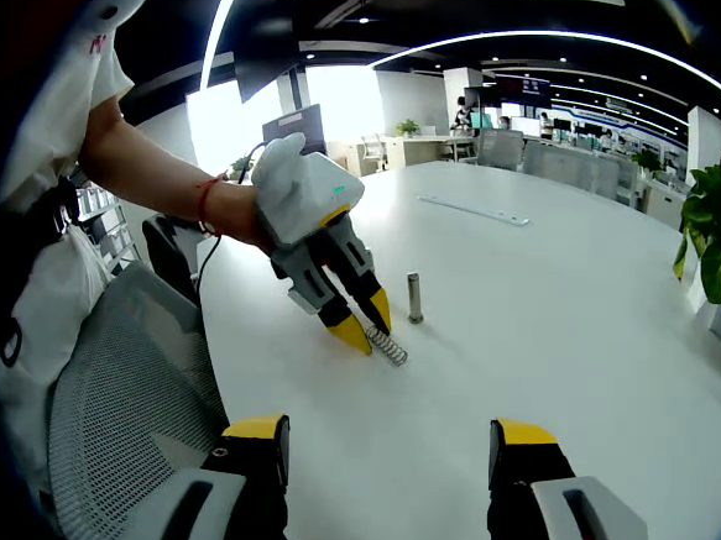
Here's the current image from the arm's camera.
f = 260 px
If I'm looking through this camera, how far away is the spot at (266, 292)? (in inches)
15.3
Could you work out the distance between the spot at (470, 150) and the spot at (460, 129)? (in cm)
43.1
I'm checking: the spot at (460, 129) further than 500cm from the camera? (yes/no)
no
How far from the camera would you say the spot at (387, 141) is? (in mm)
3824
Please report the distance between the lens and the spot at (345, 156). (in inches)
178.7
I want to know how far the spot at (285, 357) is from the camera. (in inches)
10.4
